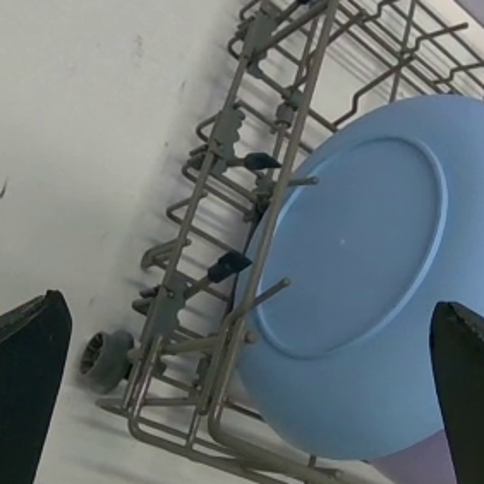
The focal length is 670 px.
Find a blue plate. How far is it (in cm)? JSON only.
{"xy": [435, 205], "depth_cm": 29.4}
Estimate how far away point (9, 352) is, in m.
0.119
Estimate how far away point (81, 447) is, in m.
0.372
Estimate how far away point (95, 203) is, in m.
0.403
